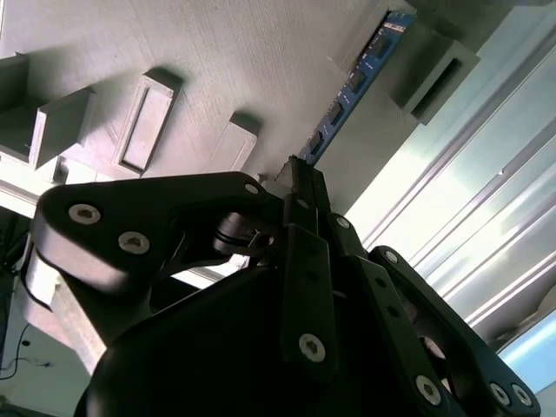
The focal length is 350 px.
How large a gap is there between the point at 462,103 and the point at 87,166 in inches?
8.60

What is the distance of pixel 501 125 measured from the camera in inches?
7.49

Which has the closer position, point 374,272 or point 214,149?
point 374,272

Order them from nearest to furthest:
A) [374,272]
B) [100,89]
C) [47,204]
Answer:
[47,204]
[374,272]
[100,89]

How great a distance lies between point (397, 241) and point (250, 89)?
0.140 metres

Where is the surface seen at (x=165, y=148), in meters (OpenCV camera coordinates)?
(-0.064, -0.033, 0.198)

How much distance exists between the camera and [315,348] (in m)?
0.067

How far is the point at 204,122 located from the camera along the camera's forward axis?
18.8cm

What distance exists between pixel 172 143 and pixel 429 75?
5.36 inches

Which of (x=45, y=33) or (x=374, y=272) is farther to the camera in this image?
(x=45, y=33)

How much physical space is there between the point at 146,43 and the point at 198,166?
0.069 m

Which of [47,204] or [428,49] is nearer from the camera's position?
[47,204]

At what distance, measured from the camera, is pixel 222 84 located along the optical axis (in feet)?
0.581

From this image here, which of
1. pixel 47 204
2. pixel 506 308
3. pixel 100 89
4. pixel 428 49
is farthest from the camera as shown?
pixel 506 308

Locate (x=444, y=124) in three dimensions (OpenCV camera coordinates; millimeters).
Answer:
(93, -45, 191)

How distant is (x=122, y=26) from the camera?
16.4cm

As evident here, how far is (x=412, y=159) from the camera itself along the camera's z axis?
20.2cm

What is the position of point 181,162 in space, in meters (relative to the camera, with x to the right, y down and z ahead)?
(-0.056, -0.026, 0.202)

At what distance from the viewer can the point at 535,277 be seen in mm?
246

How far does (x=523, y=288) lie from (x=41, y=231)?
0.983ft

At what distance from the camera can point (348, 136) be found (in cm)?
19.0

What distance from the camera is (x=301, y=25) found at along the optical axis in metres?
0.162

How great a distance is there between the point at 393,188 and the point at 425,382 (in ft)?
0.516
